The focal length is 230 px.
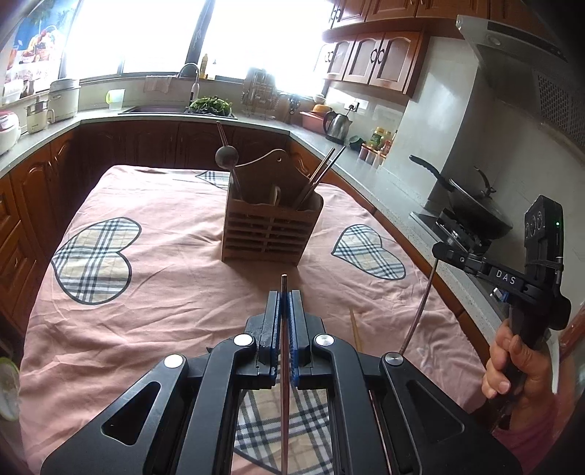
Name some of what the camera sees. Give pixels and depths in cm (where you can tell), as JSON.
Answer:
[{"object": "thin dark metal chopstick", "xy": [283, 365]}, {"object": "dark ladle", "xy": [227, 158], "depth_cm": 31.3}, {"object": "slatted wooden utensil holder", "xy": [269, 228], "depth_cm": 35.8}]

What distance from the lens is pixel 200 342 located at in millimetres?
246

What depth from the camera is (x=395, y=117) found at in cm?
119.4

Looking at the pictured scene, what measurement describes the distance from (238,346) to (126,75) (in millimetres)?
2287

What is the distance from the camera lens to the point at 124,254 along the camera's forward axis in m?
0.309

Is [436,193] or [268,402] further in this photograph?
[436,193]

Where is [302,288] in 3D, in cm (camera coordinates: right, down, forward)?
(3.5, 8.2, 37.5)

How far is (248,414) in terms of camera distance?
0.194 m

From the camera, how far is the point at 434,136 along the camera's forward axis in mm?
761

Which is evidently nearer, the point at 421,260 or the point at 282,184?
the point at 282,184

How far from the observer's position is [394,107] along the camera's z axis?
119.3 centimetres

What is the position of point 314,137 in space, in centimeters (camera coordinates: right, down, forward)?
(21.9, -68.3, 139.7)

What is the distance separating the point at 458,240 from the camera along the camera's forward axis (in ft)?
2.078

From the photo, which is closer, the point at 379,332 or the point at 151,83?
the point at 379,332

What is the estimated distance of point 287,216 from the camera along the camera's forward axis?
1.147 feet

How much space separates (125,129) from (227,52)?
117.3 centimetres

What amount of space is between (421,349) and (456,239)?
544mm

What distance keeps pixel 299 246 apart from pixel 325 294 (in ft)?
0.315
